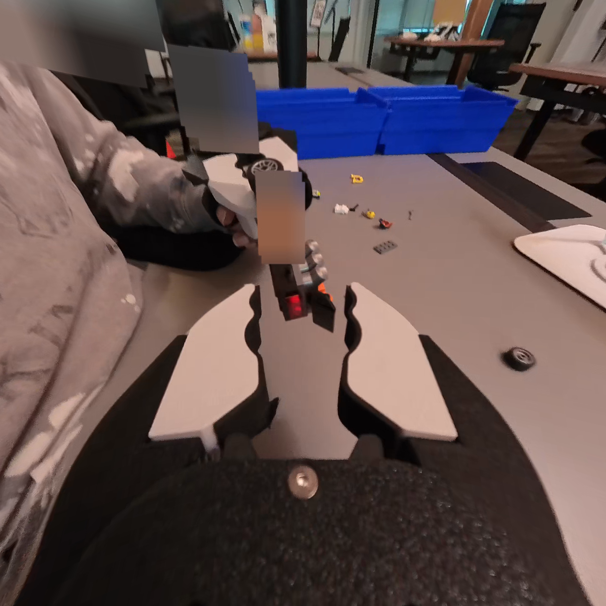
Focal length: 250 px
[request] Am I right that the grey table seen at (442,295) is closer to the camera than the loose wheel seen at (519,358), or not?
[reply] No.
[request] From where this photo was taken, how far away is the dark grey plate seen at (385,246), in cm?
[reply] 35.6 centimetres.
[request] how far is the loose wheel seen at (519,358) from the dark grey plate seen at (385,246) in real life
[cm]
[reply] 19.7 centimetres.
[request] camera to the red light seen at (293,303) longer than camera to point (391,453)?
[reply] Yes.
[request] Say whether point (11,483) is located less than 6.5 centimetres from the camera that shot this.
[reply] No.
